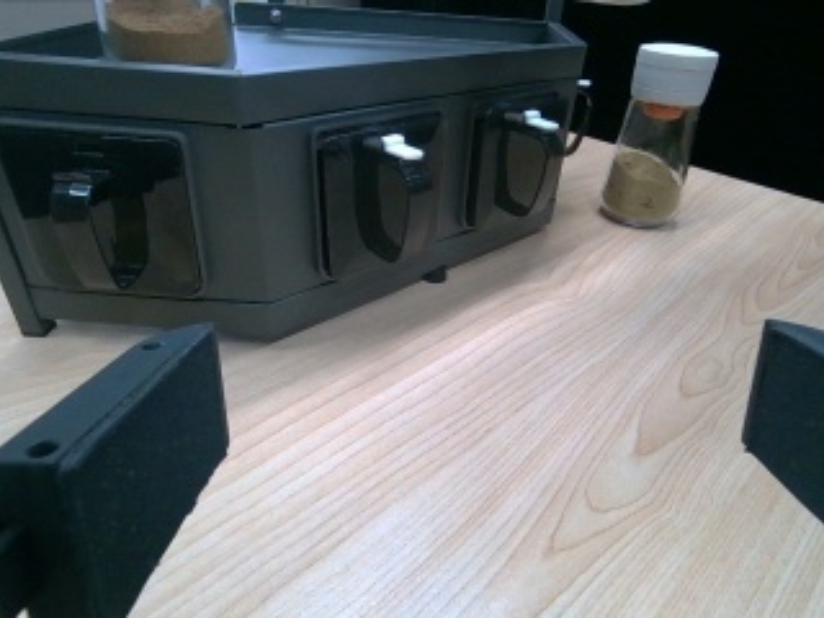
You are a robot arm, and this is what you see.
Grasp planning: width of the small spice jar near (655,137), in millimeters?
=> 65 millimeters
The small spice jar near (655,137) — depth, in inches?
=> 20.3 inches
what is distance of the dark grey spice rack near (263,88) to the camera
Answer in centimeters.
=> 27.4 centimeters
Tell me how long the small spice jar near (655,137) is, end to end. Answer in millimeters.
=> 162 millimeters
